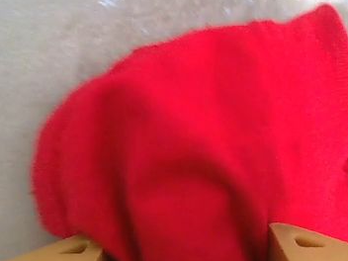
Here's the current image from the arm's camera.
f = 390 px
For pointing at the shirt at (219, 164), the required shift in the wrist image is up.
